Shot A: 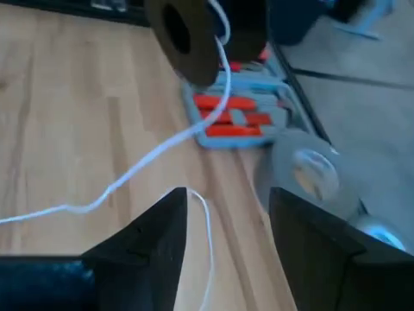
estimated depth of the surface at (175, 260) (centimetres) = 8.2
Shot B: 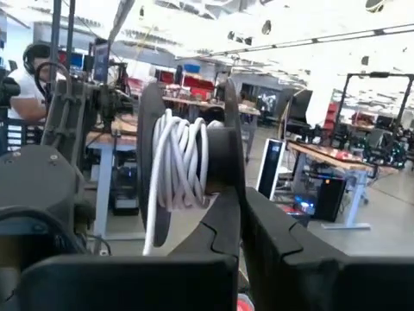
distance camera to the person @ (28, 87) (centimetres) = 165.5
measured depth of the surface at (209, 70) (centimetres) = 537.4
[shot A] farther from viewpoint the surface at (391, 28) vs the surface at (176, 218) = surface at (391, 28)
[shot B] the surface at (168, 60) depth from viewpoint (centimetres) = 517.5
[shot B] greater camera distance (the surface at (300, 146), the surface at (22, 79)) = surface at (300, 146)
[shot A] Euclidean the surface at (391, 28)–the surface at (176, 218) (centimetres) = 424.4
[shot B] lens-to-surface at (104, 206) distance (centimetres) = 207.3
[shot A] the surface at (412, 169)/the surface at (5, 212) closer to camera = surface at (5, 212)
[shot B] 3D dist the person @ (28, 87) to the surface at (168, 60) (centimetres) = 379.0
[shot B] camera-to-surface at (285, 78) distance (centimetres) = 517.2
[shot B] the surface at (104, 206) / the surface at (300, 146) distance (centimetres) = 238.9
